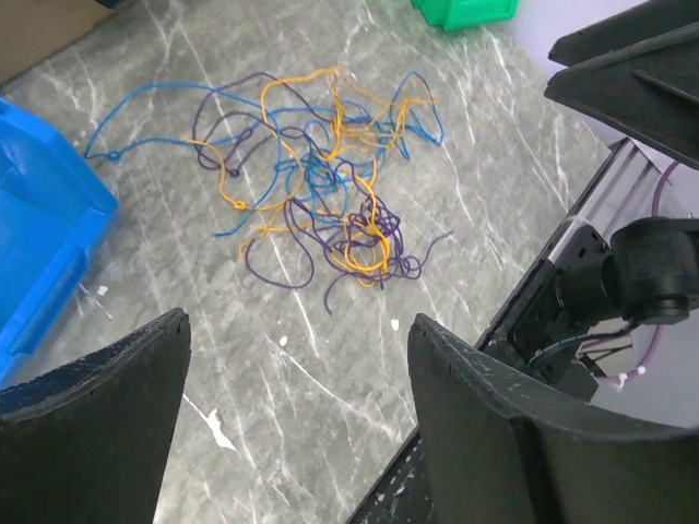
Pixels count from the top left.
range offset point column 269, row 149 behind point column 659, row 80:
21.4 cm.
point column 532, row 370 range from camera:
47.4 cm.
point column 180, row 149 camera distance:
39.4 cm.
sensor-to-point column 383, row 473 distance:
38.6 cm.
